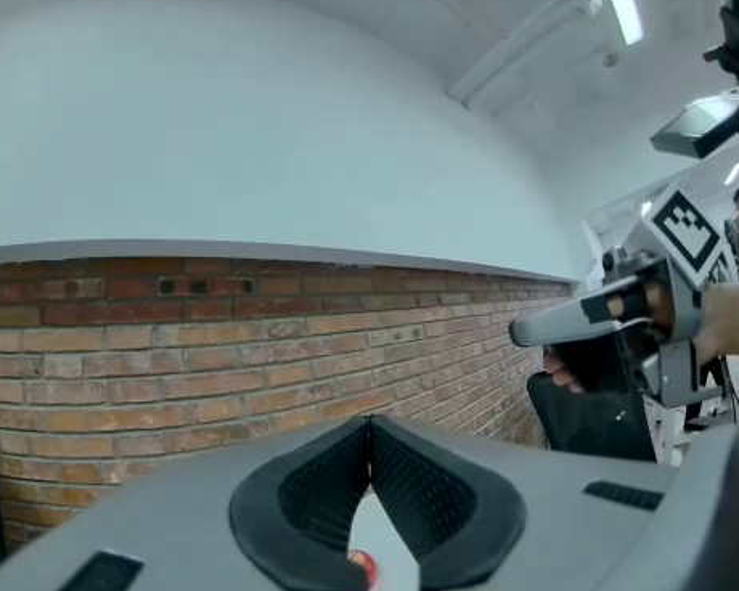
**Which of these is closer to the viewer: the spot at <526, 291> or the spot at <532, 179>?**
spot at <526, 291>

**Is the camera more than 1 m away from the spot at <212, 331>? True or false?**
False.

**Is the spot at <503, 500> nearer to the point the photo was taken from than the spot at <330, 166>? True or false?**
True.

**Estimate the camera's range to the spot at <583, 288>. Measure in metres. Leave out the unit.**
2.221

